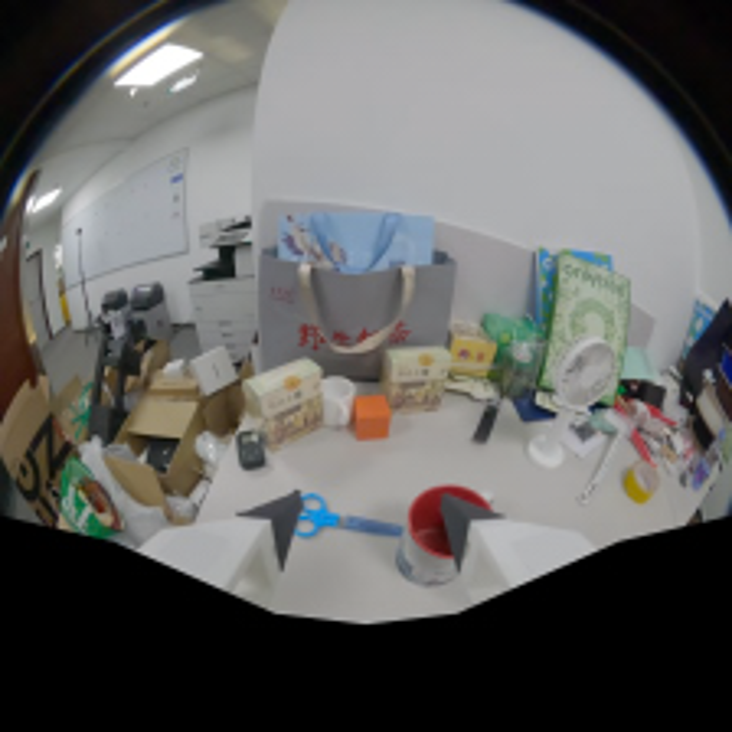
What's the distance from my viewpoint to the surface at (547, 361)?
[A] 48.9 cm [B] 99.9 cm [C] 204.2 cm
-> [A] 48.9 cm
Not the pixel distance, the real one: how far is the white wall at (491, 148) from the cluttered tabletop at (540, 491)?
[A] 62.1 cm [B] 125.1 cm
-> [A] 62.1 cm
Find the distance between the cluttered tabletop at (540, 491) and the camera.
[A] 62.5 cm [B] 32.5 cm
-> [B] 32.5 cm
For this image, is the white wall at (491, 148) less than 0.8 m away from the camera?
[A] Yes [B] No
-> [A] Yes
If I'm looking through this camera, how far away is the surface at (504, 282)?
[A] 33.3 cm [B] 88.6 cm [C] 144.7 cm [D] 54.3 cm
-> [D] 54.3 cm
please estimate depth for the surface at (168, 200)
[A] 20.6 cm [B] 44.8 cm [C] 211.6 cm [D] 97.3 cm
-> [C] 211.6 cm
